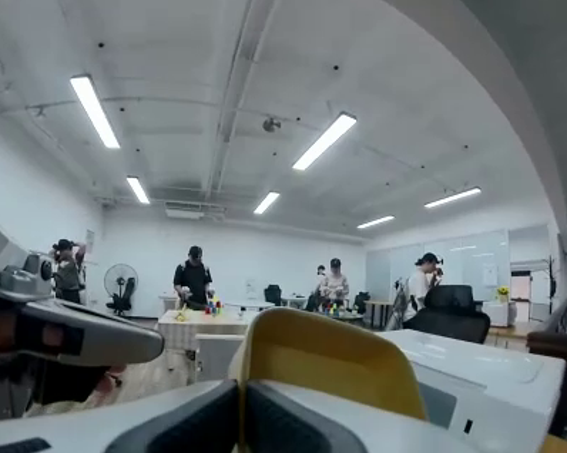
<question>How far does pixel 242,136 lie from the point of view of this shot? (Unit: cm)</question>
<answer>Maybe 351.2 cm.</answer>
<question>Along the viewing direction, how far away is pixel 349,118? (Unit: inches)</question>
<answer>Depth: 85.1 in.</answer>
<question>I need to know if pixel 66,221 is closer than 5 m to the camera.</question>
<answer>yes</answer>
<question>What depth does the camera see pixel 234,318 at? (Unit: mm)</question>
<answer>1895 mm, roughly.</answer>
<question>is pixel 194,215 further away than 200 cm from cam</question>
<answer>yes</answer>
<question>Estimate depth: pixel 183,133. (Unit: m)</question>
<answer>3.059 m.</answer>
